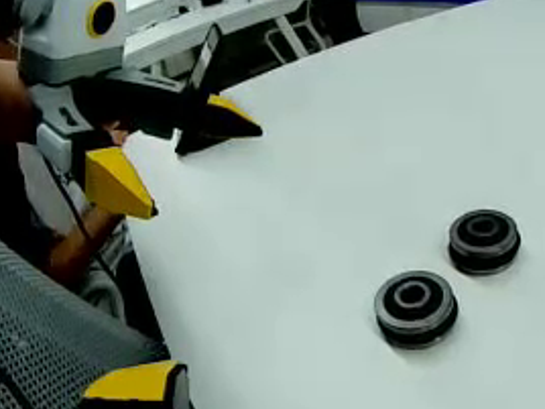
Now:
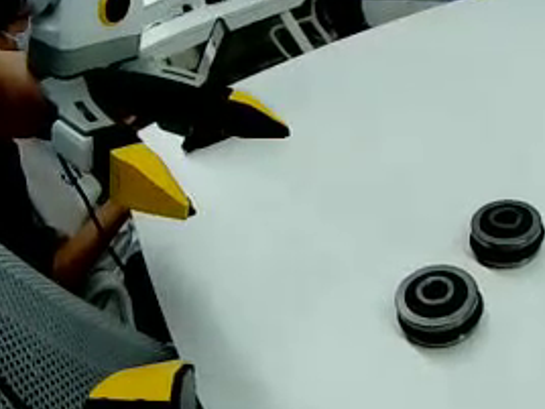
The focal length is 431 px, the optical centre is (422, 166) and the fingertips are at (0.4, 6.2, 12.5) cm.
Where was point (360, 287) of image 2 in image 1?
[341, 292]
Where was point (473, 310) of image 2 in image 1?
[447, 313]
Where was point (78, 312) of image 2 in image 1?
[74, 309]
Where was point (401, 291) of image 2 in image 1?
[380, 296]
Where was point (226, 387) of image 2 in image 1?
[210, 386]
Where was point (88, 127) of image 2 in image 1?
[68, 130]
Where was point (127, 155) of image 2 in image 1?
[101, 158]
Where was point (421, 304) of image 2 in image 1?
[399, 307]
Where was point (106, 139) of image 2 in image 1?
[83, 142]
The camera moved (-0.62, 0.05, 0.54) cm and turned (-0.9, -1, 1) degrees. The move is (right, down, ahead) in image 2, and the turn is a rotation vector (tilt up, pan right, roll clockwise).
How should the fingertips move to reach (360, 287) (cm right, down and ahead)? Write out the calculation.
Same point in image 1: (341, 292)
Lens distortion: small
Without the rotation = (341, 292) rotated by (0.9, 1, -1) degrees = (351, 286)
Parallax in x = 351 - 360 = -9 px, too small to triangulate
Estimated depth ≈ 24.0 cm
Right of the camera ≈ -3.6 cm
Down from the camera ≈ 7.0 cm
Offset = (right, down, depth) - fingertips = (-3.6, 7.0, 24.0) - (0.4, 6.2, 12.5) = (-4.0, 0.8, 11.5) cm
Would closing now pinch that exact spot? no
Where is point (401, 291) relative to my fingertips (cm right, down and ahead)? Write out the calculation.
Same point in image 1: (380, 296)
Lens distortion: too large to triangulate
Estimated depth ≈ 20.9 cm
Right of the camera ≈ -1.1 cm
Down from the camera ≈ 6.3 cm
Offset = (right, down, depth) - fingertips = (-1.1, 6.3, 20.9) - (0.4, 6.2, 12.5) = (-1.5, 0.1, 8.4) cm
Would closing now pinch that exact spot? no
